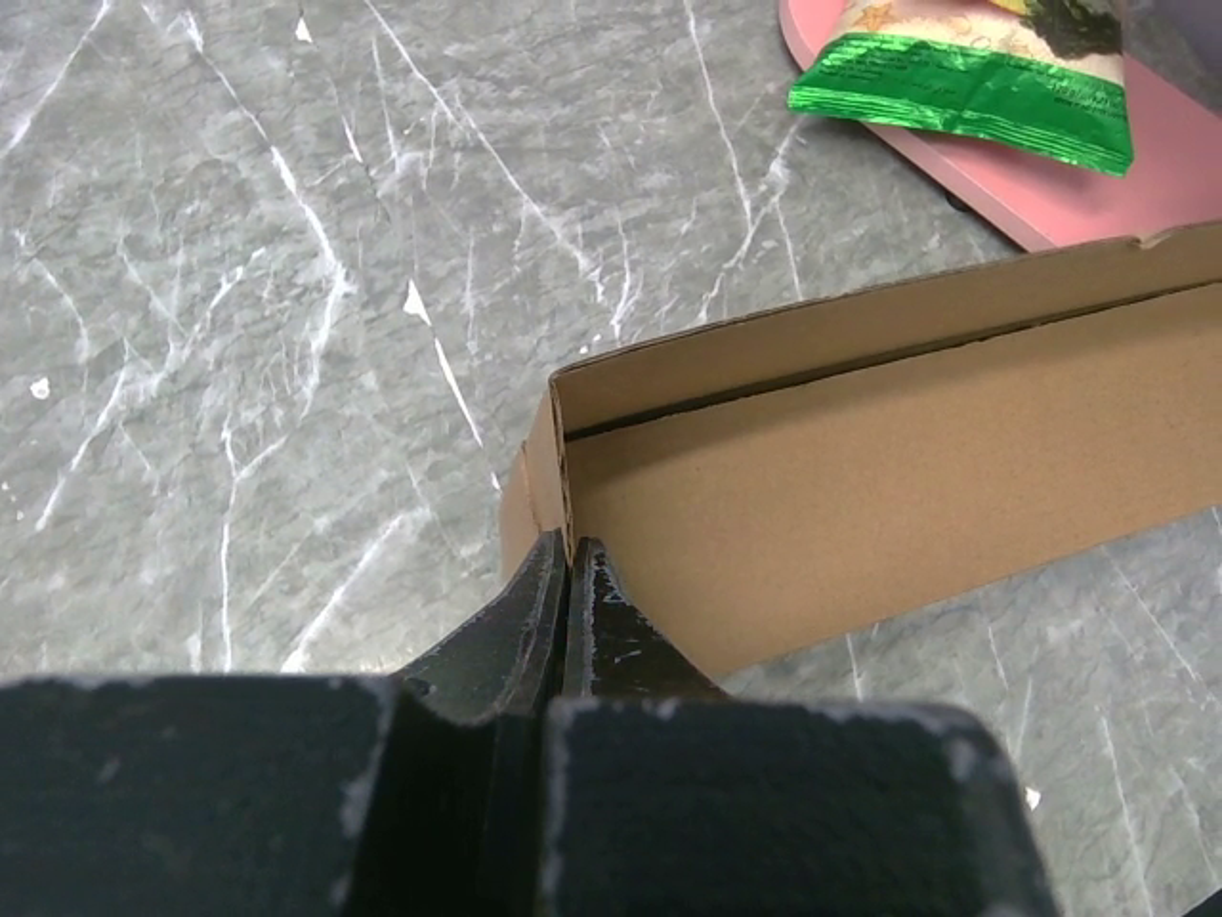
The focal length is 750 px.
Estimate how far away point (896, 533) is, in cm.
18.8
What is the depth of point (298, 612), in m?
0.33
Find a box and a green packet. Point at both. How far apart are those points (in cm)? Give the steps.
Box: at (795, 476), depth: about 19.0 cm
Green packet: at (1024, 75), depth: about 38.5 cm
Gap in the image plane: about 26.6 cm
Depth gap = 38.5 - 19.0 = 19.5 cm
Straight-line distance = sqrt(gap in the image plane^2 + depth gap^2) = sqrt(26.6^2 + 19.5^2) = 33.0 cm
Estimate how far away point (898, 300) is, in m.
0.16
